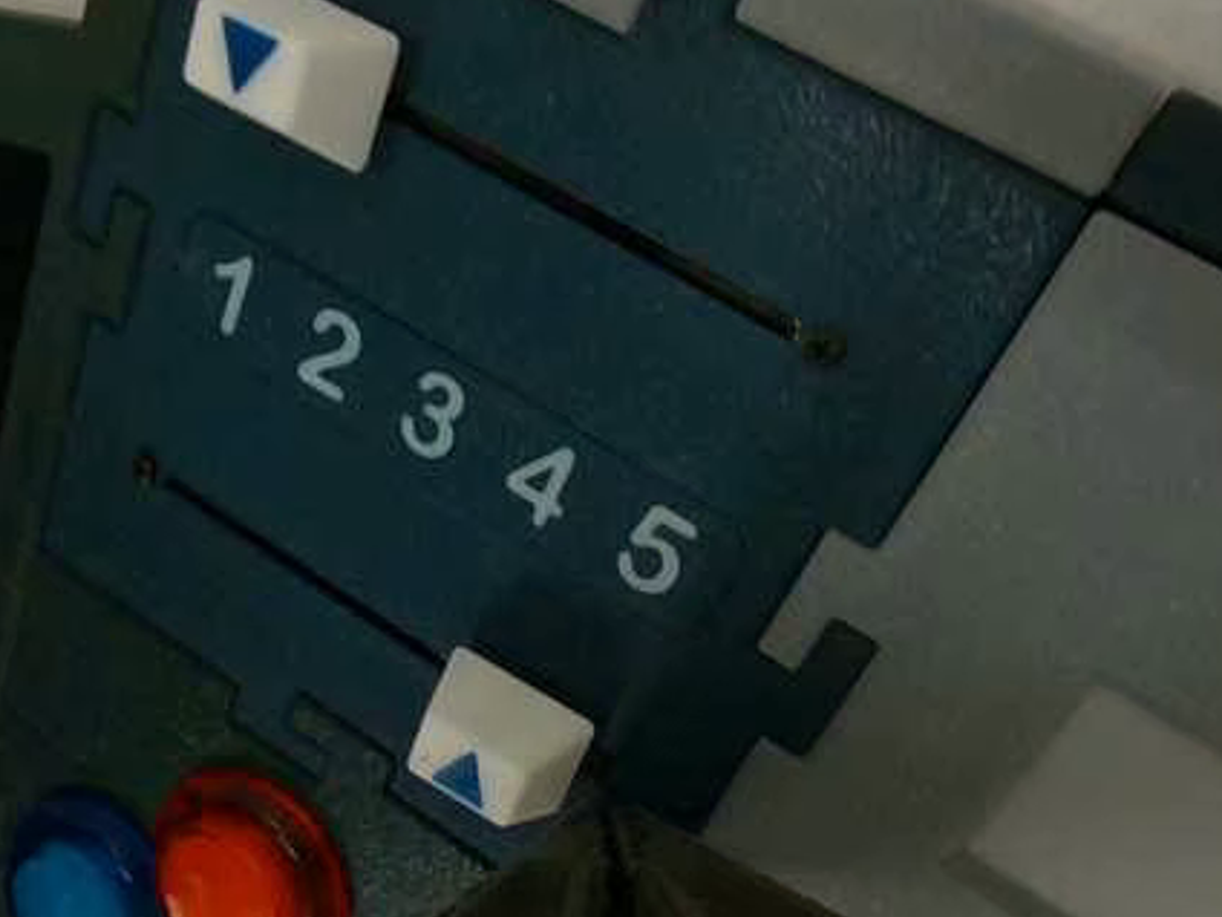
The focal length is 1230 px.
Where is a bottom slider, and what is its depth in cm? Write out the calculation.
Pixel: (500, 739)
Endpoints: (427, 704), (568, 788)
Size in the image = √((568 − 427)² + (788 − 704)²) = 164 px
Physical size ≈ 1.9 cm
Distance = focal length × physical size / size in the image = 1230 × 1.9 / 164 = 14.2 cm
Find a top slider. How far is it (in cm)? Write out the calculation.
Pixel: (289, 64)
Endpoints: (193, 12), (383, 108)
Size in the image = √((383 − 193)² + (108 − 12)²) = 213 px
Physical size ≈ 2.0 cm
Distance = focal length × physical size / size in the image = 1230 × 2.0 / 213 = 11.5 cm
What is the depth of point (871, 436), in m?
0.122
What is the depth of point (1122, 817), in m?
0.125
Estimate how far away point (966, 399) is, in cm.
11.8
